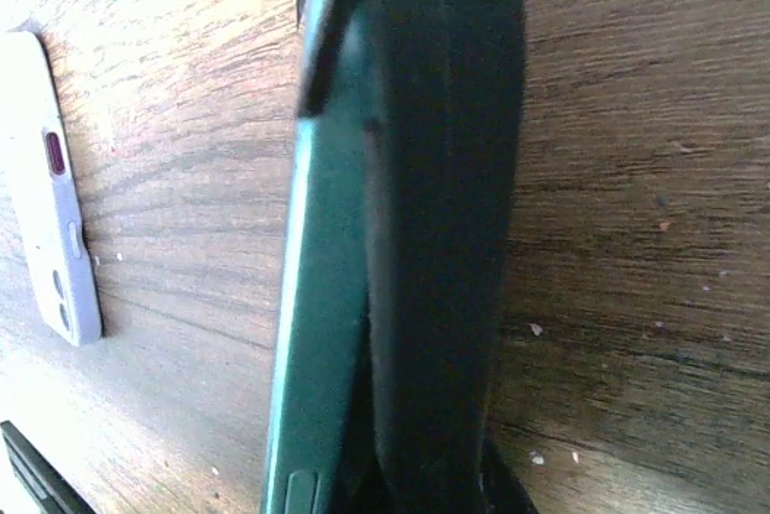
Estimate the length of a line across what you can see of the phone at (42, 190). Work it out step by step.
Actual span ≈ 14.9 cm
Endpoints: (10, 32), (74, 344)
Span in the image = √((74 − 10)² + (344 − 32)²) = 318 px
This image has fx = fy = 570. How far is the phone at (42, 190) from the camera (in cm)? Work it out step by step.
Depth = focal length × actual span / span in the image = 570 × 14.9 / 318 = 26.7 cm
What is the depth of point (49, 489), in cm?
49.6
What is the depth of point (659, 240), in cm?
8.6
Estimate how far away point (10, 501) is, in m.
0.652
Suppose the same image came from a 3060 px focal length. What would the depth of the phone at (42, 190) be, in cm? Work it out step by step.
Depth = focal length × actual span / span in the image = 3060 × 14.9 / 318 = 143.4 cm
